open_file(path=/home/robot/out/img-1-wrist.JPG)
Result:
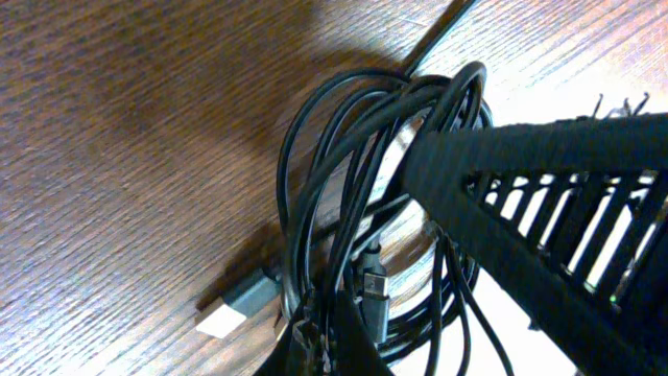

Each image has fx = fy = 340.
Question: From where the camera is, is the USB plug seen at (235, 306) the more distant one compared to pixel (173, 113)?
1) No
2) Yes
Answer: 2

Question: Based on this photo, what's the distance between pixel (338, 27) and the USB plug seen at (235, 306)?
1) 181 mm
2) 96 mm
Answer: 2

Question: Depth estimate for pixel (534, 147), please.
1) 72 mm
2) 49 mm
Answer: 1

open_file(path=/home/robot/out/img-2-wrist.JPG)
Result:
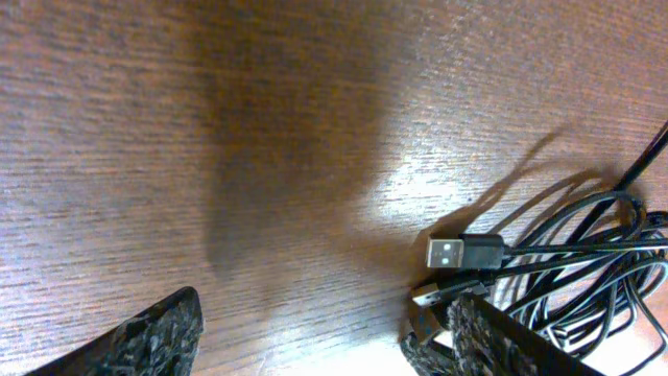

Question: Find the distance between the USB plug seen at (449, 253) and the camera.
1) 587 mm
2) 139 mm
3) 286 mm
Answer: 2

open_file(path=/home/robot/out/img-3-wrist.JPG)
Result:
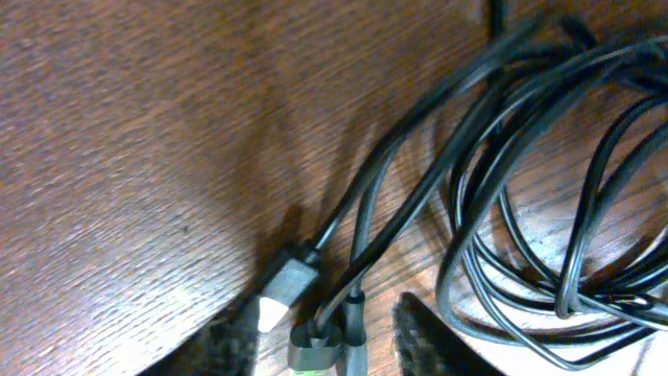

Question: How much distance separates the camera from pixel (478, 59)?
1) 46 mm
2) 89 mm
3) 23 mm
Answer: 2

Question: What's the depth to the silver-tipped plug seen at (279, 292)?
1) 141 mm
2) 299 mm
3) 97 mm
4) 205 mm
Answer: 3

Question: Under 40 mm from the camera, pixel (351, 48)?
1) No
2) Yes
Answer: 1

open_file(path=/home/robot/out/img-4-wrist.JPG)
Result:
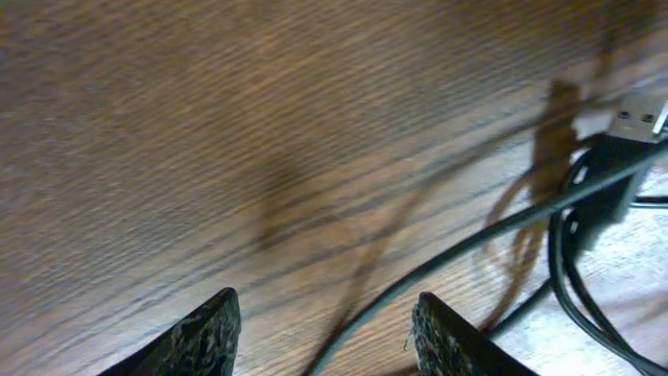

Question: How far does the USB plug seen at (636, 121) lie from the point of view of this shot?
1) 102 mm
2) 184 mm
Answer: 1

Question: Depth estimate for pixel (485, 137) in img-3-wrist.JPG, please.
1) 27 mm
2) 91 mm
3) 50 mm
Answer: 2

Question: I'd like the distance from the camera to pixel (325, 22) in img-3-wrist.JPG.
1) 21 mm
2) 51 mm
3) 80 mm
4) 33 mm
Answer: 3

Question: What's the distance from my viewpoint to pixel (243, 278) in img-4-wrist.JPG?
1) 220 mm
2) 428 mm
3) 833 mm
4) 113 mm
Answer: 4

